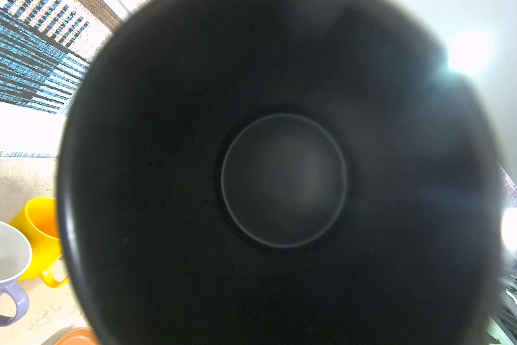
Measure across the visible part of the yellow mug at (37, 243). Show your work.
Real size ≈ 11.9 cm
Opposite edges: (30, 199), (44, 281)
Size in the image = √((44 − 30)² + (281 − 199)²) = 83 px
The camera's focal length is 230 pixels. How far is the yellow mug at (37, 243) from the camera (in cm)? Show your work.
Depth = focal length × real size ÷ size in the image = 230 × 11.9 ÷ 83 = 33.0 cm
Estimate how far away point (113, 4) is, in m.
0.366
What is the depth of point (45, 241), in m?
0.320
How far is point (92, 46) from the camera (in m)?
0.465
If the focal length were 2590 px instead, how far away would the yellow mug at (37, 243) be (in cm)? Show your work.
Depth = focal length × real size ÷ size in the image = 2590 × 11.9 ÷ 83 = 371.3 cm
